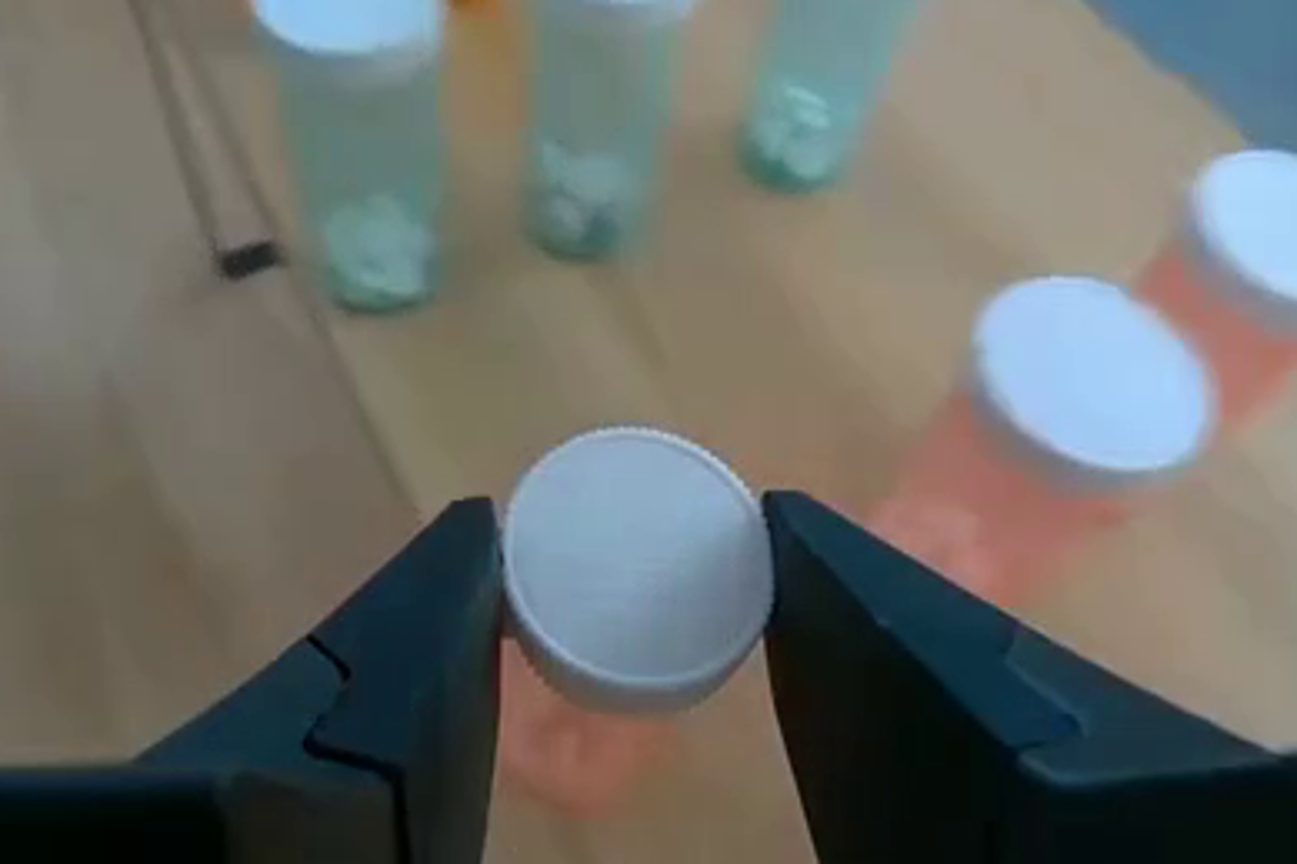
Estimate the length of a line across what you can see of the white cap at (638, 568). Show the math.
True size ≈ 2.7 cm
Edge pixels: (638, 432), (638, 712)
Apparent size = 712 − 432 = 280 px
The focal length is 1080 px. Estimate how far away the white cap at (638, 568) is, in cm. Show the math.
Depth = focal length × true size ÷ apparent size = 1080 × 2.7 ÷ 280 = 10.4 cm
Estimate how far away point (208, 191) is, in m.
0.402
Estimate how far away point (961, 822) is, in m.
0.065
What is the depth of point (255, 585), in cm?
31.8
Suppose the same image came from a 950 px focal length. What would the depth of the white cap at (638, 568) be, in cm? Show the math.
Depth = focal length × true size ÷ apparent size = 950 × 2.7 ÷ 280 = 9.2 cm
